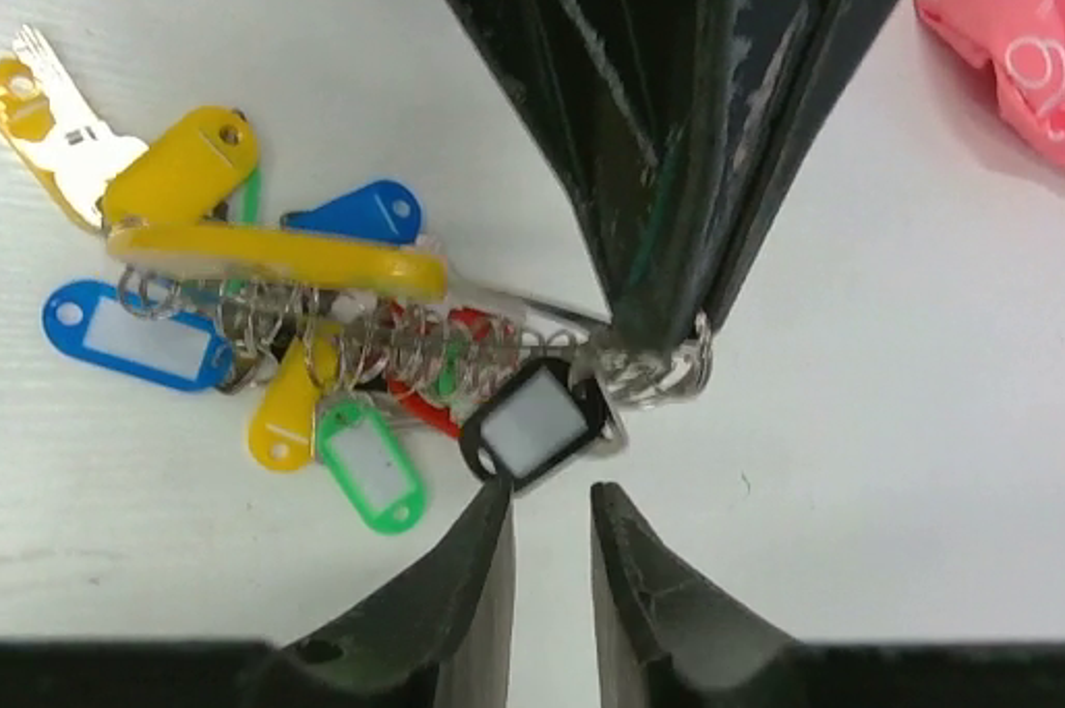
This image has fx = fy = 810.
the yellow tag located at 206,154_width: 2.2 centimetres
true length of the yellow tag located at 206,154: 4.2 centimetres
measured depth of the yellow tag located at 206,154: 22.7 centimetres
